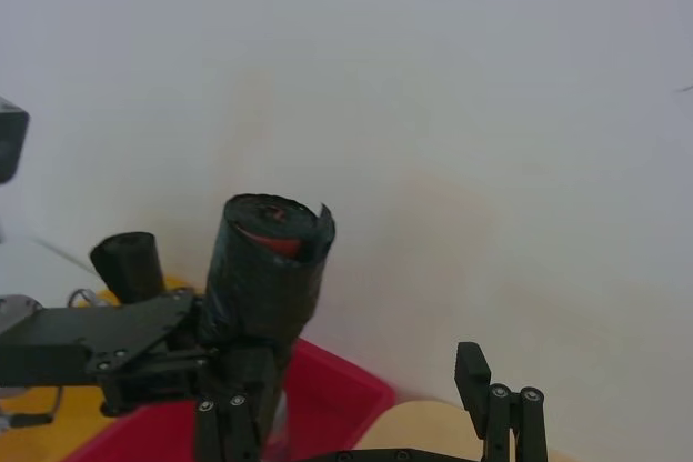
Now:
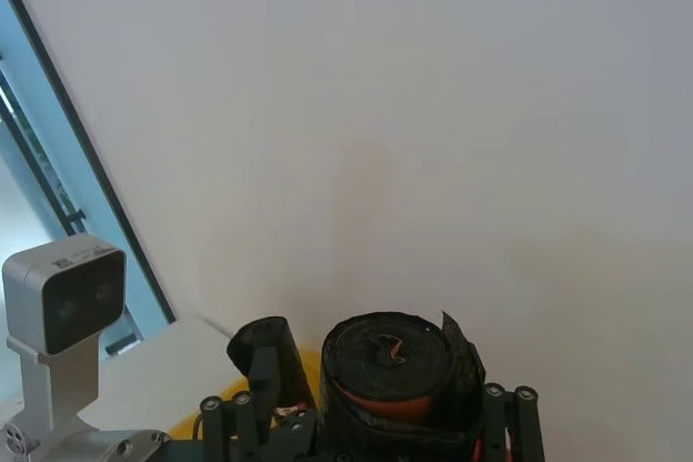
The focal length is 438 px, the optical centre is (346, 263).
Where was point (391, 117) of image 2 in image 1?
[282, 59]
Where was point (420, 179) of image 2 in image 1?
[299, 119]
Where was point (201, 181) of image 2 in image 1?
[63, 85]
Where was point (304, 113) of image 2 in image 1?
[200, 38]
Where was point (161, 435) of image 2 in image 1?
[35, 304]
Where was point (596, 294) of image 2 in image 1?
[417, 226]
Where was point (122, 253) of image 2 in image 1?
[27, 115]
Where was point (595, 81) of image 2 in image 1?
[437, 66]
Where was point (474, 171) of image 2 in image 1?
[344, 119]
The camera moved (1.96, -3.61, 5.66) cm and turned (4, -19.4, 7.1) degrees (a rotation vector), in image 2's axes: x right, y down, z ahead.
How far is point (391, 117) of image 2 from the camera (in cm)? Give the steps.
Same point in image 1: (282, 59)
Lens distortion: small
With the camera's turn undone = (282, 59) rotated by (-4, 19.4, -7.1) degrees = (409, 95)
Shift in y = 95 - 117 = -22 px
Pixels from centre = 95 - 263 = -168 px
Depth = (focal length × move down - pixels from centre × move ahead) / shift = (438 × (-3.61) - (-168) × 5.66) / (-22) = (-1581.18 - (-950.88)) / (-22) = -630.3 / (-22) = 28.6 cm
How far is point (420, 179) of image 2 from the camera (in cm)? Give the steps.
Same point in image 1: (299, 119)
Lens distortion: small
With the camera's turn undone = (299, 119) rotated by (-4, 19.4, -7.1) degrees = (433, 148)
Shift in y = 148 - 179 = -31 px
Pixels from centre = 148 - 263 = -115 px
Depth = (focal length × move down - pixels from centre × move ahead) / shift = (438 × (-3.61) - (-115) × 5.66) / (-31) = (-1581.18 - (-650.9)) / (-31) = -930.28 / (-31) = 30.0 cm
